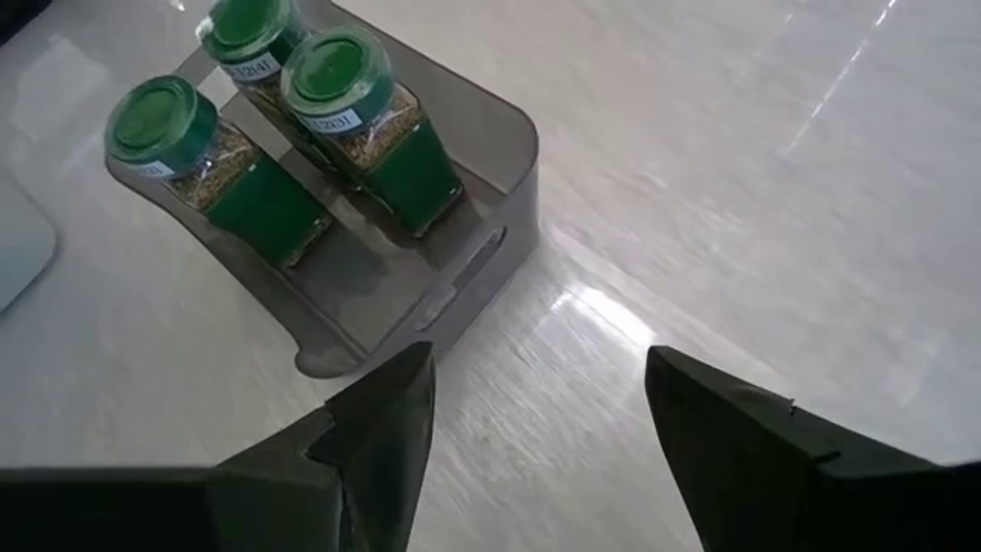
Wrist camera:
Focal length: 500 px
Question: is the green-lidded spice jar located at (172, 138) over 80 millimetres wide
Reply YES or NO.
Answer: NO

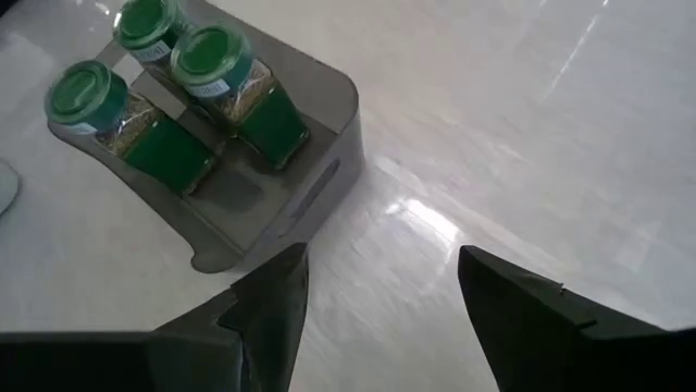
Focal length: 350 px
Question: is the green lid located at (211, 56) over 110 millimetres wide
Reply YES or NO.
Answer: NO

